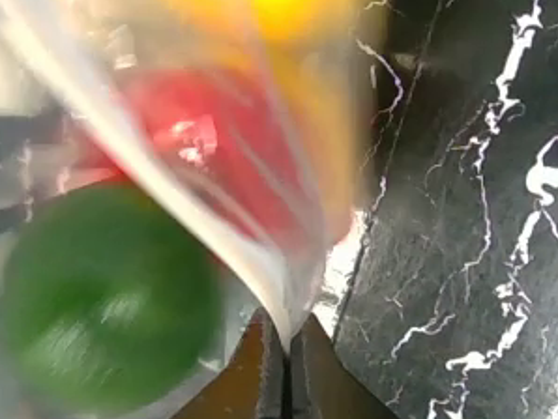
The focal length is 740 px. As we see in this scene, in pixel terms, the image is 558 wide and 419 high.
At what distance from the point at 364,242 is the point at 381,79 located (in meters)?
0.085

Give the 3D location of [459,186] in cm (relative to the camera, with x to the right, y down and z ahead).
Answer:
(8.9, -1.1, 36.0)

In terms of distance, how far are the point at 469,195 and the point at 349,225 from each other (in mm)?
67

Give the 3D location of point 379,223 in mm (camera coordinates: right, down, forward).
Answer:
(53, 7, 384)

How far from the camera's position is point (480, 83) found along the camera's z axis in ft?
1.139

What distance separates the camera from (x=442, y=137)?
0.360 m

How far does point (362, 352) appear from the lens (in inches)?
15.78

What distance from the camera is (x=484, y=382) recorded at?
370 mm

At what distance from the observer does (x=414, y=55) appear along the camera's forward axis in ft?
1.181

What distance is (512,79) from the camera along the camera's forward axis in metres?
0.340

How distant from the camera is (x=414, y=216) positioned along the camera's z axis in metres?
0.374

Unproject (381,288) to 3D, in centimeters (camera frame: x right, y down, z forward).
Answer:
(5.4, 4.2, 39.0)

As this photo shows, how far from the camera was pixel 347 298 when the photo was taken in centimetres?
39.9

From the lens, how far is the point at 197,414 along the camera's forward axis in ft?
0.297

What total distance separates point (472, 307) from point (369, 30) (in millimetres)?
149
